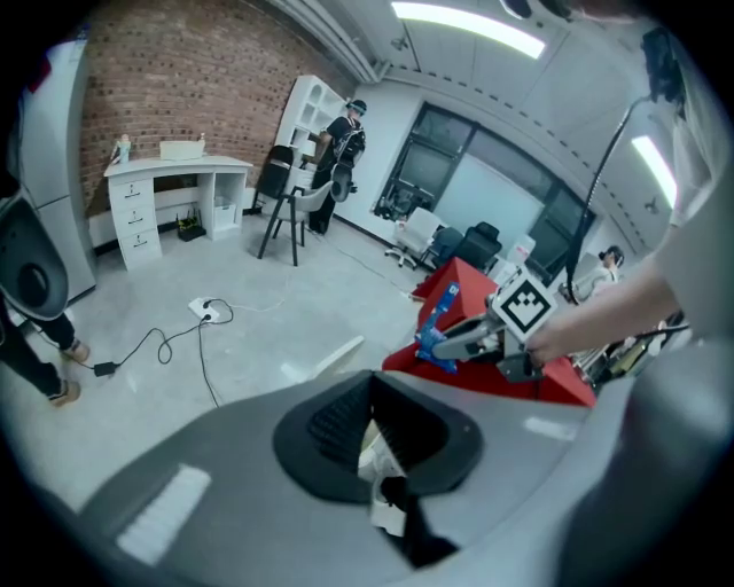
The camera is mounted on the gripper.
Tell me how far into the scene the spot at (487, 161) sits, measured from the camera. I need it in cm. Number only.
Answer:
216.4
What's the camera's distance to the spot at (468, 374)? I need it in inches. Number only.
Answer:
14.7
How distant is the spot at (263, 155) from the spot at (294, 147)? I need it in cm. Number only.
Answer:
41.0
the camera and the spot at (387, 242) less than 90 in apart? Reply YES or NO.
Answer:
NO.
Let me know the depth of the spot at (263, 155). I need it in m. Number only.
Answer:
1.686
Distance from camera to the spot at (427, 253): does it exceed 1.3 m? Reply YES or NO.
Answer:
YES.
